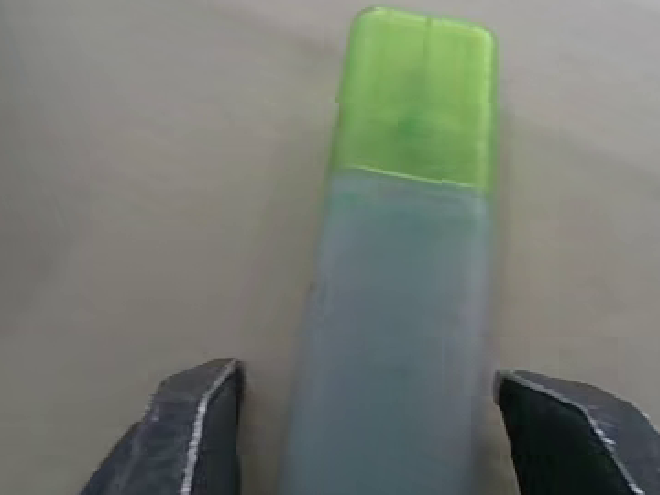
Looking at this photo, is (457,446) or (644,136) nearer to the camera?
(457,446)

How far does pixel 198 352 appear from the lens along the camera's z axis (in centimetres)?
10.4

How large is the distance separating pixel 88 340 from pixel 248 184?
0.04 metres

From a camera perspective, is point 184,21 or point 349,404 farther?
point 184,21

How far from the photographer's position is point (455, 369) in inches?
3.79

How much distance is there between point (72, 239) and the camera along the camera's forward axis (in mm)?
108

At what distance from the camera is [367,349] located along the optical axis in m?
0.09

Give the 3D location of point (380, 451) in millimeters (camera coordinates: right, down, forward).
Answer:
(6, 26, 89)

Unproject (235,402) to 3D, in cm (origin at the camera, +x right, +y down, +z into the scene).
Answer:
(-1.2, 2.0, 9.4)

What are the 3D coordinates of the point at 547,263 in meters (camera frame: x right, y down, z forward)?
(0.035, 0.003, 0.118)

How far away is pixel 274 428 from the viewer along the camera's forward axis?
103mm

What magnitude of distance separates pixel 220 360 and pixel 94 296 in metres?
0.02

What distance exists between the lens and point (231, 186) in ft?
0.39

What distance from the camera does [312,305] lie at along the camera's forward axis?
0.323ft

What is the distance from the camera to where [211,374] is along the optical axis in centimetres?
8.9

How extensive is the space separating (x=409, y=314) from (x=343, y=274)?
1.1cm

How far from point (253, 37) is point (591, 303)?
0.241 feet

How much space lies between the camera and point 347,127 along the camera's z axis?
4.31 inches
